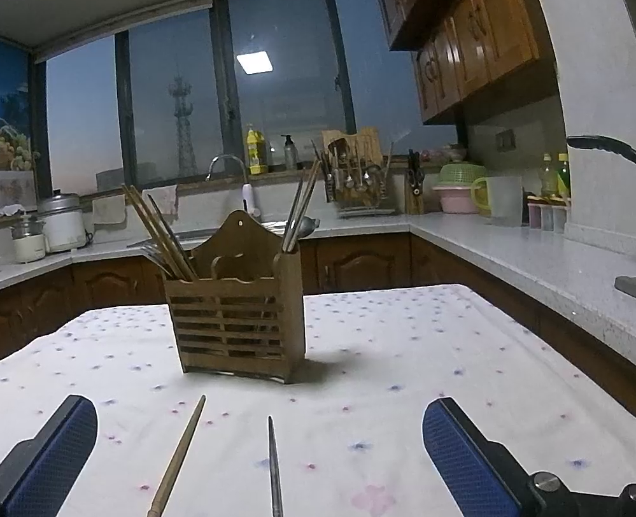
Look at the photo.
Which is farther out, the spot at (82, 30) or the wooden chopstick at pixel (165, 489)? The spot at (82, 30)
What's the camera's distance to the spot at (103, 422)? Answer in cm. Approx. 32.0 cm
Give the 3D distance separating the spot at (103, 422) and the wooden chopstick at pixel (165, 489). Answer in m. Approx. 0.134 m
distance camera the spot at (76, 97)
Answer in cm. Approx. 204.2 cm
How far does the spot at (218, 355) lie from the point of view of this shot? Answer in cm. Approx. 42.6 cm
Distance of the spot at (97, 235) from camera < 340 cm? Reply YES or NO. YES
